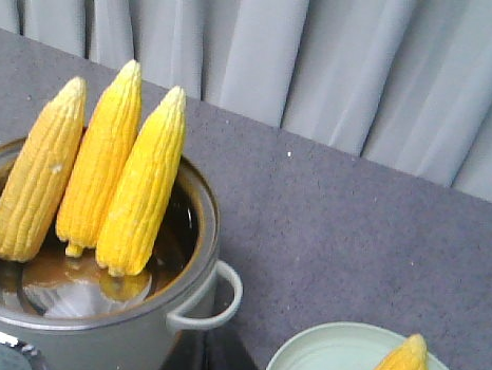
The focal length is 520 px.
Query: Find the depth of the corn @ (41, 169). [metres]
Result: 0.465
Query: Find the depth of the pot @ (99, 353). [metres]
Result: 0.386
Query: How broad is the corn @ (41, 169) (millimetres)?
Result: 45
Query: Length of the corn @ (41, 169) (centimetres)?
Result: 17.6
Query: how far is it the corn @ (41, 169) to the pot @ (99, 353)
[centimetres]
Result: 17.9
